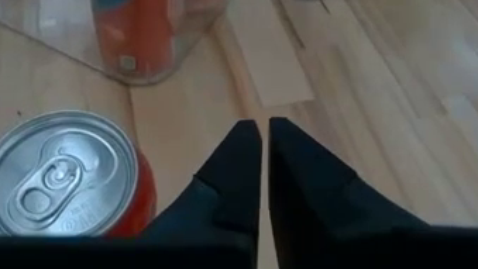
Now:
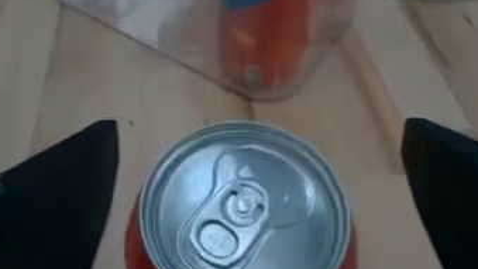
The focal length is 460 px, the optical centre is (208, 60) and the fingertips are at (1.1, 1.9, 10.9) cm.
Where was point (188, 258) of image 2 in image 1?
[14, 217]
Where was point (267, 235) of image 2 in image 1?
[76, 194]
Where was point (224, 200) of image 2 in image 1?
[44, 173]
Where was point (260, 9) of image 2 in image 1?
[124, 8]
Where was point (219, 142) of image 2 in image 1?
[47, 129]
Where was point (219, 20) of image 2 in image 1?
[93, 17]
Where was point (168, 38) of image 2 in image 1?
[54, 33]
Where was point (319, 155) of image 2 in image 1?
[123, 133]
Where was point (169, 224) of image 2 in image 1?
[1, 195]
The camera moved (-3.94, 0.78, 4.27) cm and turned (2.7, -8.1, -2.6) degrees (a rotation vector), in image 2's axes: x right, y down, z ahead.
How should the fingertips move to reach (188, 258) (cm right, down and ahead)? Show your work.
Match in image 1: (14, 217)
Lens distortion: small
Without the rotation = (14, 217) rotated by (-2.7, 8.1, 2.6) degrees = (77, 226)
Shift in x = 77 - 188 = -111 px
Pixels from centre = 77 - 208 = -131 px
Depth = (focal length × move right - pixels from centre × move ahead) / shift = (460 × (-3.94) - (-131) × 4.27) / (-111) = (-1812.4 - (-559.37)) / (-111) = -1253.03 / (-111) = 11.3 cm
Right of the camera = (x - centre x) × depth / focal length = (188 - 208) × 11.3 / 460 = -0.5 cm
Down from the camera = (y - centre y) × depth / focal length = (258 - 60) × 11.3 / 460 = 4.9 cm
From the fingertips = (right, down, depth) - fingertips = (-0.5, 4.9, 11.3) - (1.1, 1.9, 10.9) = (-1.6, 3.0, 0.4) cm
Would closing now pinch that exact spot? no
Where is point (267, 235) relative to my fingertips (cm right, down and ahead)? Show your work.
Match in image 1: (76, 194)
Lens distortion: small
Without the rotation = (76, 194) rotated by (-2.7, 8.1, 2.6) degrees = (136, 209)
Shift in x = 136 - 267 = -131 px
Pixels from centre = 136 - 208 = -72 px
Depth = (focal length × move right - pixels from centre × move ahead) / shift = (460 × (-3.94) - (-72) × 4.27) / (-131) = (-1812.4 - (-307.44)) / (-131) = -1504.96 / (-131) = 11.5 cm
Right of the camera = (x - centre x) × depth / focal length = (267 - 208) × 11.5 / 460 = 1.5 cm
Down from the camera = (y - centre y) × depth / focal length = (235 - 60) × 11.5 / 460 = 4.4 cm
From the fingertips = (right, down, depth) - fingertips = (1.5, 4.4, 11.5) - (1.1, 1.9, 10.9) = (0.4, 2.5, 0.6) cm
Would closing now pinch that exact spot? no
